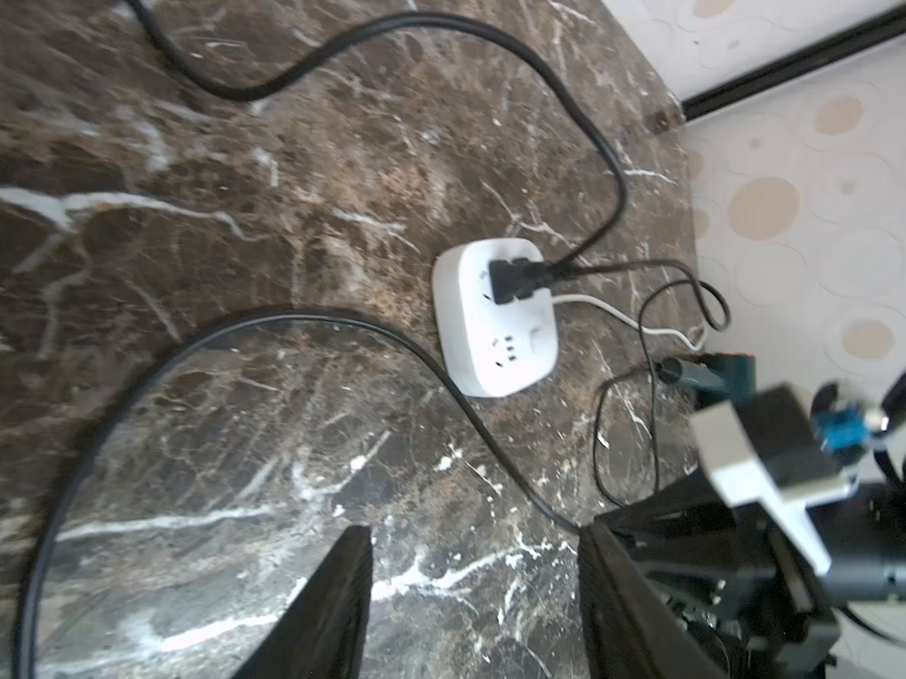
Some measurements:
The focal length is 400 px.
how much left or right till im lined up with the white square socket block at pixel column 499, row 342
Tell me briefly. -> It's 1.8cm to the right.
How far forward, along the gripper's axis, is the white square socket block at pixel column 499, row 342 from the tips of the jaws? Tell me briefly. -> That'd be 16.7cm.
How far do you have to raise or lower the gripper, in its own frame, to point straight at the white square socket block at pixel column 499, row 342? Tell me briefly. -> Shift 4.4cm down.
